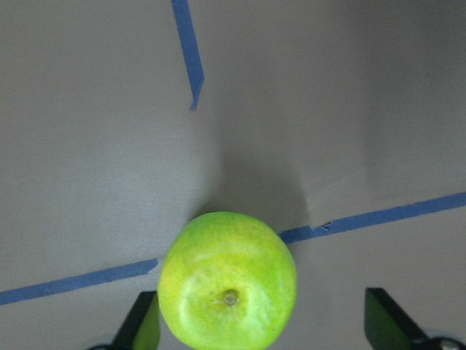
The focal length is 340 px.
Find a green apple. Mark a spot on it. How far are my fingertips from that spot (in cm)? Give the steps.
Where the fingertips would meet: at (260, 299), depth ≈ 16.0 cm
Green apple: at (227, 282), depth ≈ 17.6 cm
Ahead = object depth − fingertip depth = 17.6 − 16.0 = 1.6 cm
Right of the fingertips ≈ -1.6 cm
Down from the fingertips ≈ -0.3 cm
Distance = √(ahead² + right² + down²) = √(1.6² + (-1.6)² + (-0.3)²) = 2.3 cm
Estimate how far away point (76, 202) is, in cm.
22.8
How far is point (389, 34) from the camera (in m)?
0.212
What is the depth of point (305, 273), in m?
0.240
